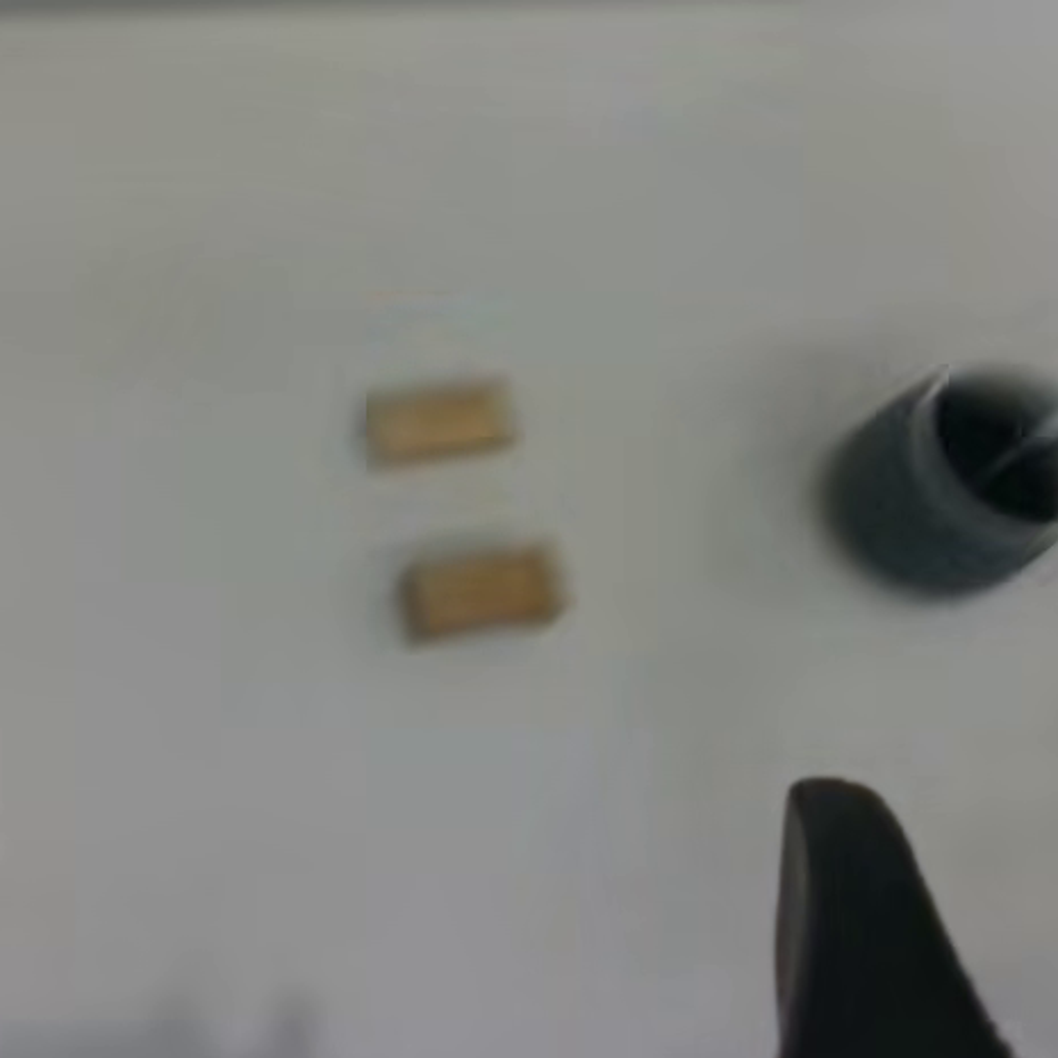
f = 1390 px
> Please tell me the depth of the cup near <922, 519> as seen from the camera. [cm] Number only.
58.9
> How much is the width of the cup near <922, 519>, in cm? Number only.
10.3
